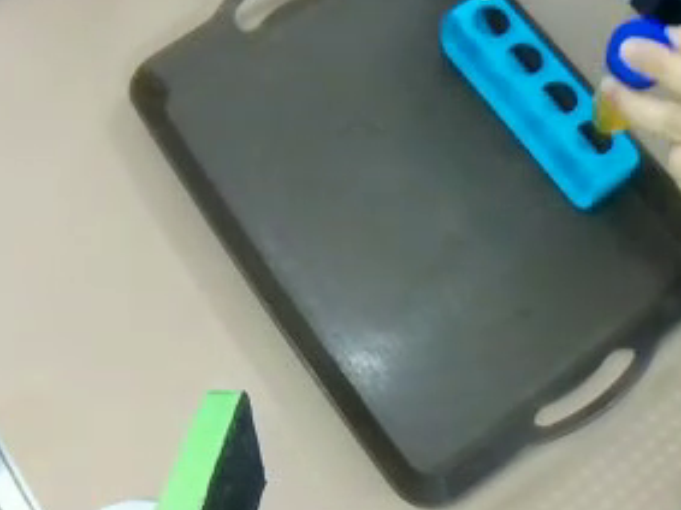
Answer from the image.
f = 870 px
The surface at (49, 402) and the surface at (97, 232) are 13.2 cm apart.
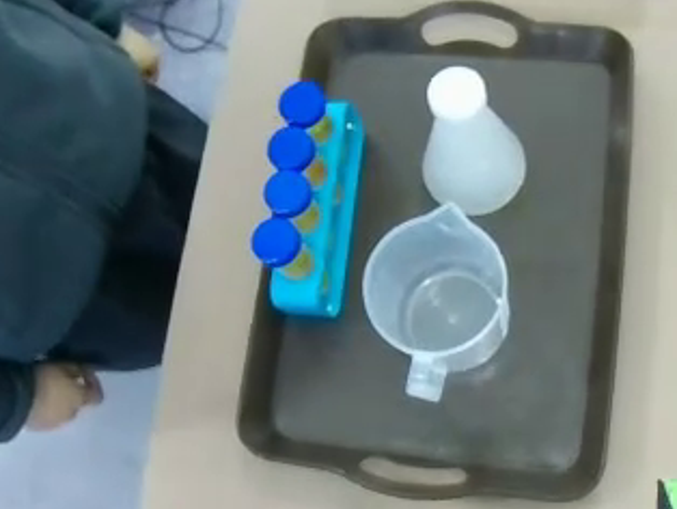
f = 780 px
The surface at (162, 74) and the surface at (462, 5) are 136.6 cm apart.
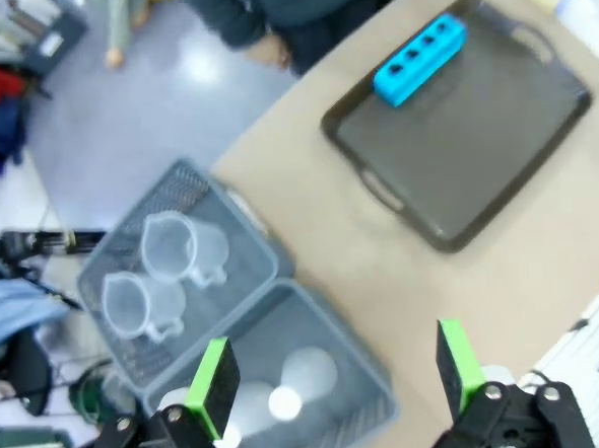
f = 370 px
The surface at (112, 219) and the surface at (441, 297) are 175.1 cm apart.
